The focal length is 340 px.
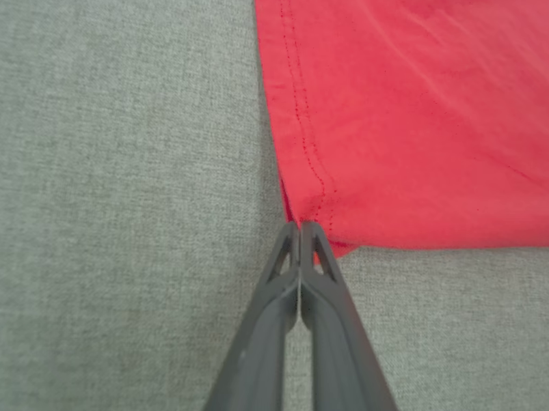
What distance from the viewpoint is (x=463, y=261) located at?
0.139 meters

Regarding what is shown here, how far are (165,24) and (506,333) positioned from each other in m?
0.193

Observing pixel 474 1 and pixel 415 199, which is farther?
pixel 474 1

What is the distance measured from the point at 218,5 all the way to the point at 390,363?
16.2 cm

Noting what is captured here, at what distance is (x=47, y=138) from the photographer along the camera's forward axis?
105mm

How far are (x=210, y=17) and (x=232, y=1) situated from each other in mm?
17

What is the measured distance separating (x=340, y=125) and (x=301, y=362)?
0.093m

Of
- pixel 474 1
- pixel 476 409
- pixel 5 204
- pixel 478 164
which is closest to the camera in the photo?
pixel 5 204

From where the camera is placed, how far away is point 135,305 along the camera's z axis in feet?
0.328

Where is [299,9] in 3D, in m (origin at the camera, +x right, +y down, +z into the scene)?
(0.011, -0.093, 0.154)

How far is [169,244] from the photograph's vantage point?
10.7 cm

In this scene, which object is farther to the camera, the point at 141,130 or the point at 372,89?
the point at 372,89

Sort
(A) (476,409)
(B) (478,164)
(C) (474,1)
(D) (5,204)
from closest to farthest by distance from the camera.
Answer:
(D) (5,204) → (A) (476,409) → (B) (478,164) → (C) (474,1)

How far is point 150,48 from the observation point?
0.414 ft

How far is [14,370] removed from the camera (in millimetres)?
88

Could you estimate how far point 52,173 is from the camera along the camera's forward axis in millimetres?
103

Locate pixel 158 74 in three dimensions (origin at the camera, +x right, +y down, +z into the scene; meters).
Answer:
(-0.043, -0.048, 0.123)

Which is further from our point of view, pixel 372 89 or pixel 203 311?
pixel 372 89

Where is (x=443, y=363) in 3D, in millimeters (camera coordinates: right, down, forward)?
(65, 62, 126)

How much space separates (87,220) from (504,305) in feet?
0.548

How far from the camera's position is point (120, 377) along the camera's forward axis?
0.311 feet

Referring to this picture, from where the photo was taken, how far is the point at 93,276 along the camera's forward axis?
99 millimetres

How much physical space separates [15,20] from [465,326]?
0.671ft
